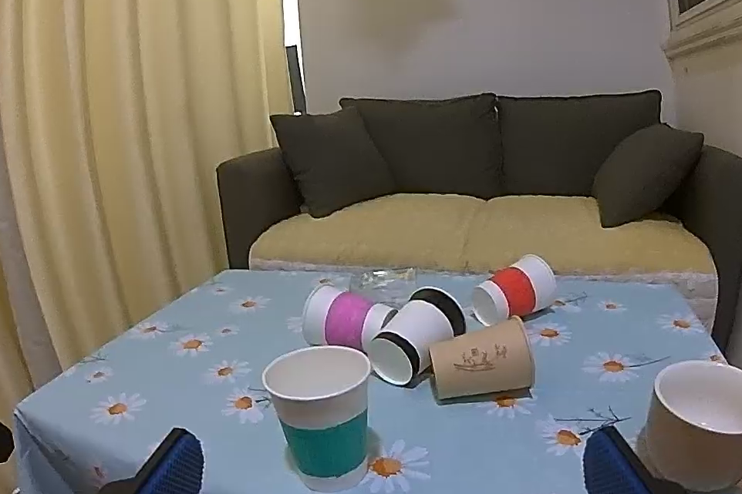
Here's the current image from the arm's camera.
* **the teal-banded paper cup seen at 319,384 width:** 6.0 centimetres.
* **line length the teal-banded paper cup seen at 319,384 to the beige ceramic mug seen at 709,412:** 29.2 centimetres.
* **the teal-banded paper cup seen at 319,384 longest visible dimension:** 9.7 centimetres.
